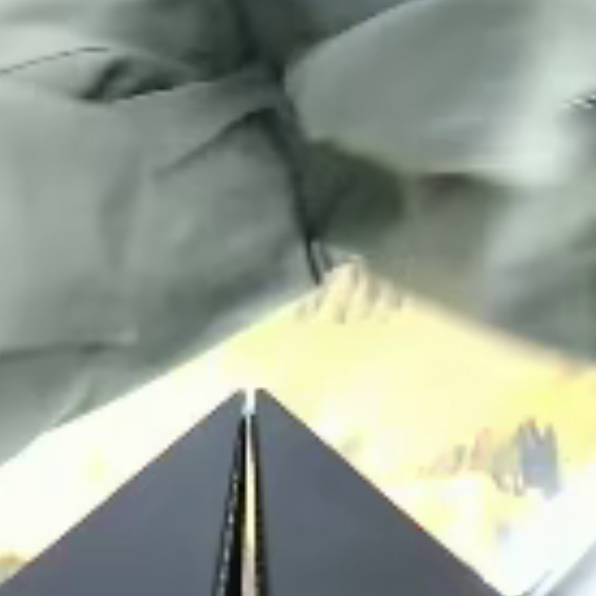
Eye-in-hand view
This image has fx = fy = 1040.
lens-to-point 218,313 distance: 0.49 m
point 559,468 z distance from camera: 0.70 m
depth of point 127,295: 0.45 m
